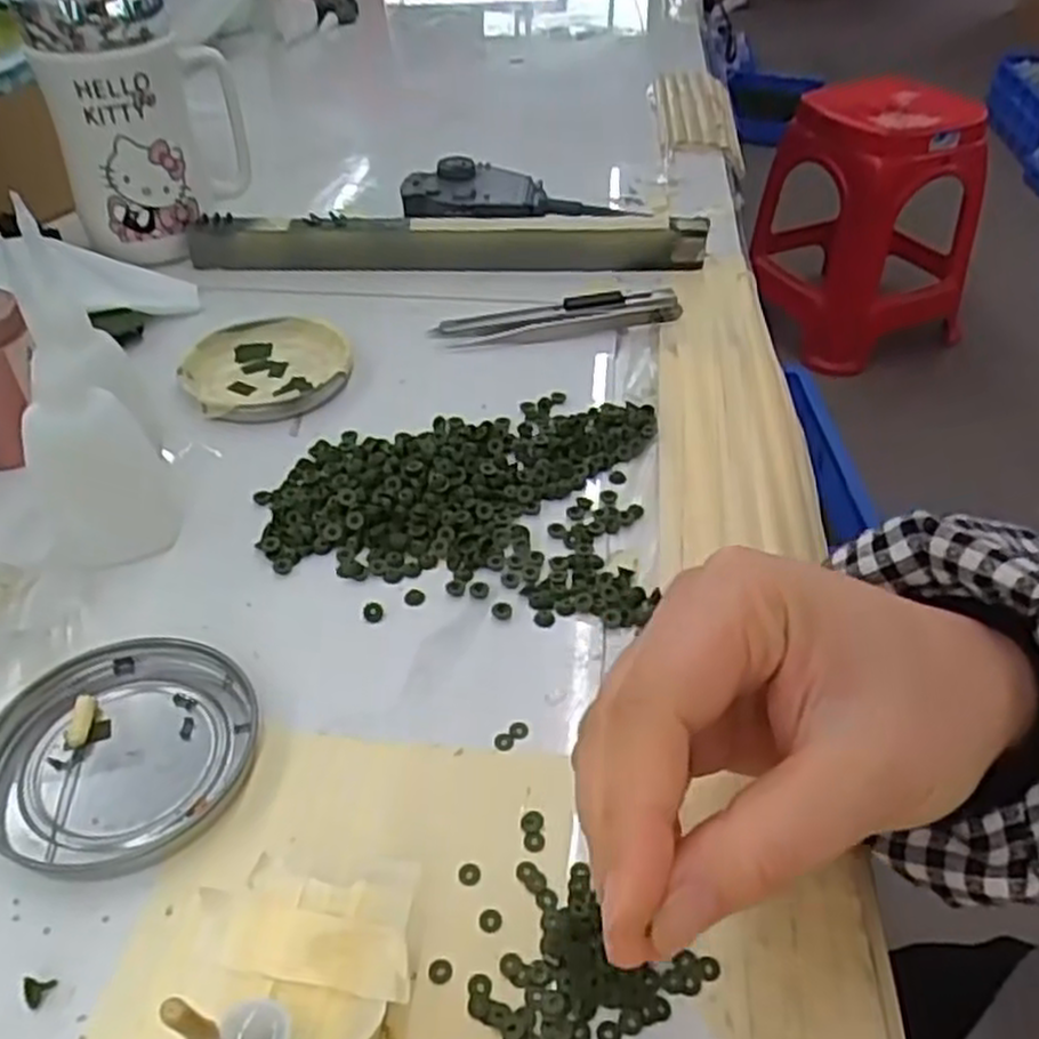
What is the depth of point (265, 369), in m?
0.431
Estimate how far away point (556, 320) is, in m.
0.461
